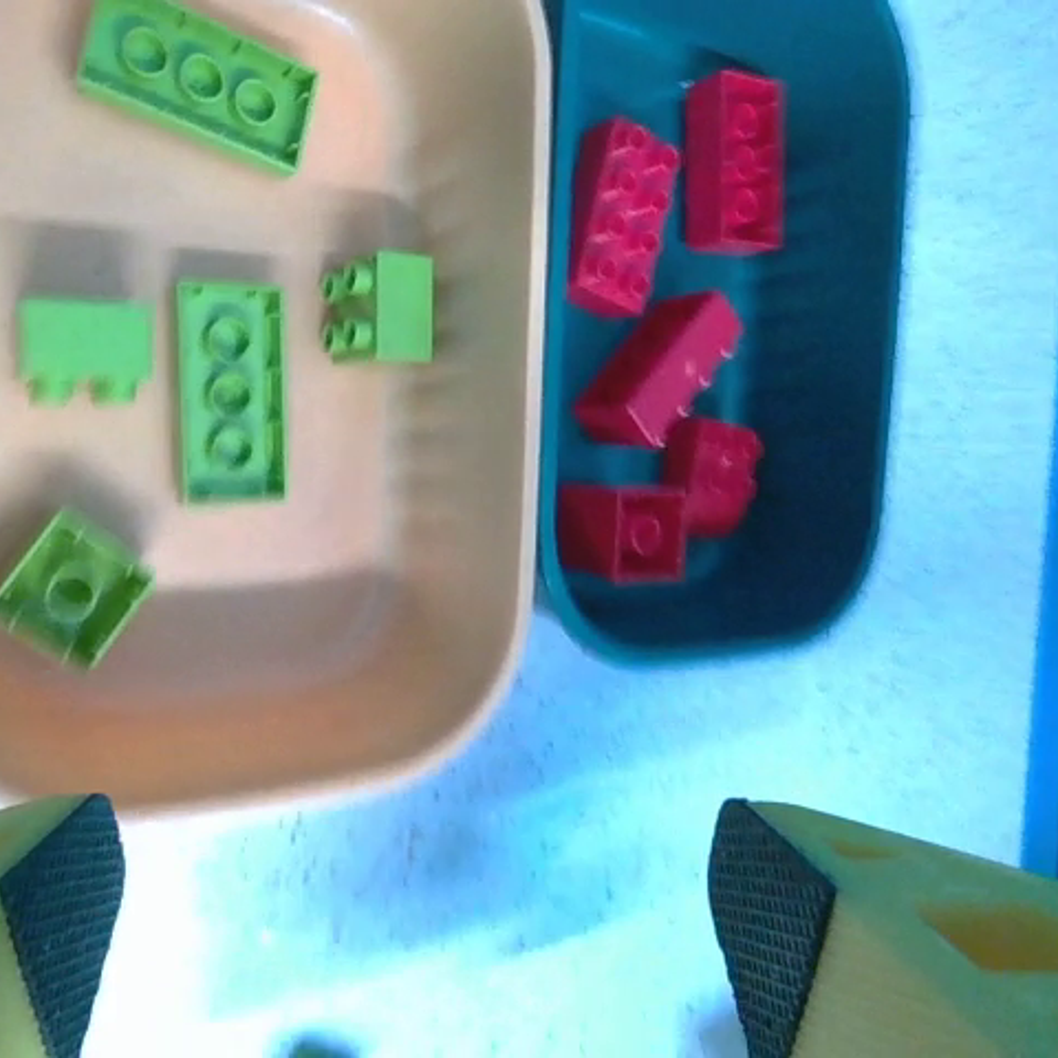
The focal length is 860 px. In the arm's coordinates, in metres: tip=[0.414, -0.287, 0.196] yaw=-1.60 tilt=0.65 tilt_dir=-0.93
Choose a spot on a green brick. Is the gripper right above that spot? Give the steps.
Green brick: pixel (73, 594)
Going straight down, the gripper lands at: (116, 610)
Gap right in the picture ~ -0.010 m
Gap up in the picture ~ 0.005 m
Picture right, in the arm's axes = (cos(yaw), sin(yaw)) = (cos(-1.60), sin(-1.60)) = (-0.029, -1.000)
Picture up, in the arm's axes = (-sin(yaw), cos(yaw)) = (1.000, -0.029)
Move = gap right * picture right + gap up * picture up = -0.010 * (-0.029, -1.000) + 0.005 * (1.000, -0.029) = (0.005, 0.010) m
Target = tip + move = (0.414, -0.287) + (0.005, 0.010) = (0.419, -0.277) m
Length of the move = sqrt(0.005**2 + 0.010**2) = 0.011 m
Lined up (within 0.02 m)? 0.011 < 0.02, so yes
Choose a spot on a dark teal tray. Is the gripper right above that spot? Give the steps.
Dark teal tray: pixel (807, 380)
Going straight down, the gripper lands at: (116, 610)
Gap right in the picture ~ 0.269 m
Gap up in the picture ~ 0.072 m
Picture right, in the arm's axes = (cos(yaw), sin(yaw)) = (cos(-1.60), sin(-1.60)) = (-0.029, -1.000)
Picture up, in the arm's axes = (-sin(yaw), cos(yaw)) = (1.000, -0.029)
Move = gap right * picture right + gap up * picture up = 0.269 * (-0.029, -1.000) + 0.072 * (1.000, -0.029) = (0.064, -0.271) m
Target = tip + move = (0.414, -0.287) + (0.064, -0.271) = (0.478, -0.558) m
Length of the move = sqrt(0.064**2 + (-0.271)**2) = 0.278 m
Lined up (within 0.02 m)? 0.278 >= 0.02, so no
